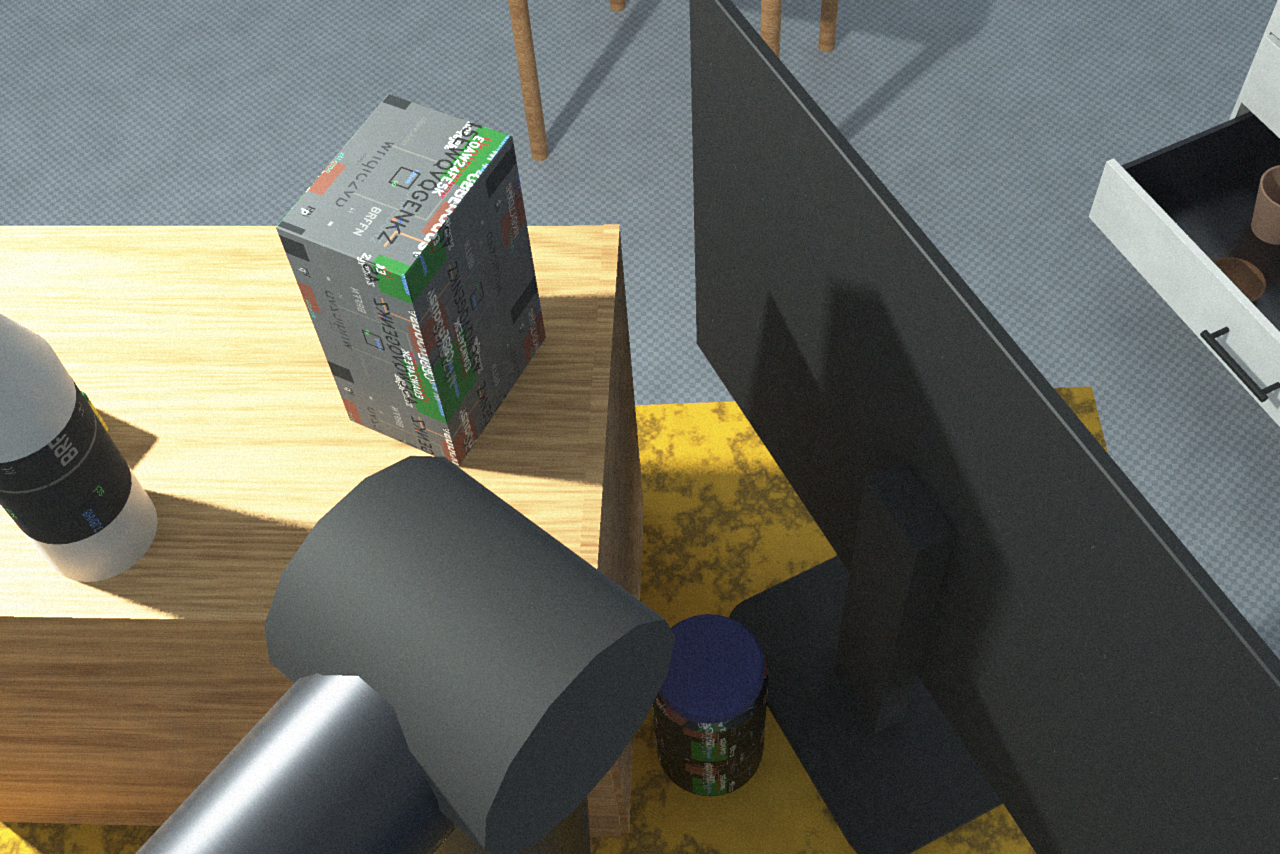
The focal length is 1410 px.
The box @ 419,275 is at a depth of 642 mm.
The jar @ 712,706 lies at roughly 884 mm from the camera.
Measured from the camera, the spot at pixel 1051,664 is 748 mm away.
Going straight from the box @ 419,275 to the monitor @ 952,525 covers 339 mm.
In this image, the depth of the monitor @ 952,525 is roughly 795 mm.
